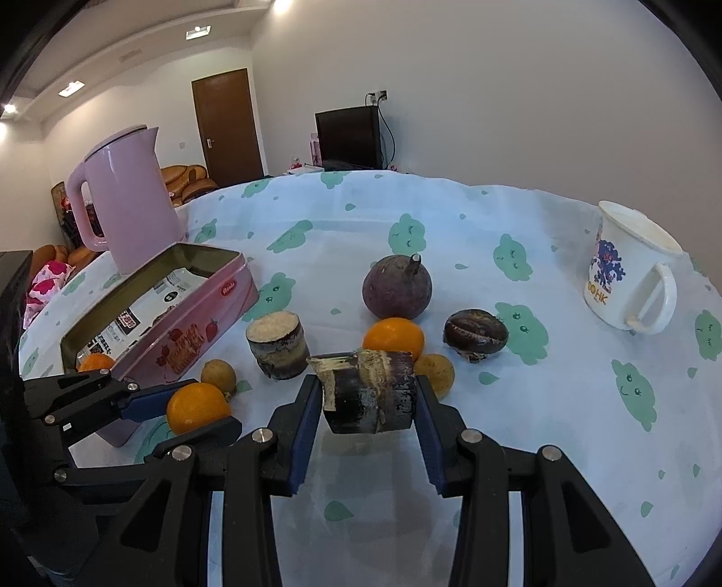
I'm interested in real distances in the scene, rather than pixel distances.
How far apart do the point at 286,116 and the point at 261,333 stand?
10.874 feet

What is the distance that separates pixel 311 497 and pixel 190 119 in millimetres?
4583

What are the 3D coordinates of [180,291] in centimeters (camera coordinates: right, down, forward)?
(-21.3, -2.2, 27.0)

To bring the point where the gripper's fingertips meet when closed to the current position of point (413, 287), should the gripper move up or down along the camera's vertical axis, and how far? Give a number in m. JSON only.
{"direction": "up", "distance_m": 0.053}

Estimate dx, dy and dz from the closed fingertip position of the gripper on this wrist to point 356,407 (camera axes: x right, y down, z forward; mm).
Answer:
(-4, 1, -25)

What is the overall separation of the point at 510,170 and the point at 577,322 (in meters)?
1.15

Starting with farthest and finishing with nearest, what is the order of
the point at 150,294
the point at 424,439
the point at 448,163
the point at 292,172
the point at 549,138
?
1. the point at 292,172
2. the point at 448,163
3. the point at 549,138
4. the point at 150,294
5. the point at 424,439

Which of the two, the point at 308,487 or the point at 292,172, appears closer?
the point at 308,487

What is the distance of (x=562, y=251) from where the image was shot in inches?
9.91

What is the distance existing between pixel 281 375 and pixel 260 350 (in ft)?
0.08

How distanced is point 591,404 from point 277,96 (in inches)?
145.31

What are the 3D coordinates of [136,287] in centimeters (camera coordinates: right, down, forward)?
(-26.4, -2.7, 24.0)

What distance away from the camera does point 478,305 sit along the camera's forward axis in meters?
0.22

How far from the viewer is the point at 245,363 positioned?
187mm

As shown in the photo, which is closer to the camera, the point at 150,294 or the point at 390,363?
the point at 390,363

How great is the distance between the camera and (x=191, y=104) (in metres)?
2.56

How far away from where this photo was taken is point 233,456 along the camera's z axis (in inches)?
2.56

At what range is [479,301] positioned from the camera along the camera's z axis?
22.1 cm

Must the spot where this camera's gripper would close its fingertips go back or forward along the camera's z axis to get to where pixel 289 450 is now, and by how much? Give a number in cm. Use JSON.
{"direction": "back", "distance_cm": 5.6}

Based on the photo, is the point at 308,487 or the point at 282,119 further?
the point at 282,119

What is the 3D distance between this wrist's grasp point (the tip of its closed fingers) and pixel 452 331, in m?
0.07

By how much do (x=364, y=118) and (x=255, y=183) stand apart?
145.4cm

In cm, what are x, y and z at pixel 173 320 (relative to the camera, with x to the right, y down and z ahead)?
(-13.9, 0.7, 16.7)

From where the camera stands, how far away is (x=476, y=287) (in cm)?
23.7

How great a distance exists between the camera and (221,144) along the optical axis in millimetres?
3174

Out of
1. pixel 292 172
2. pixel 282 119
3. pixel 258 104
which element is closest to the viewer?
pixel 292 172

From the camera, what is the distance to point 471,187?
0.30 m
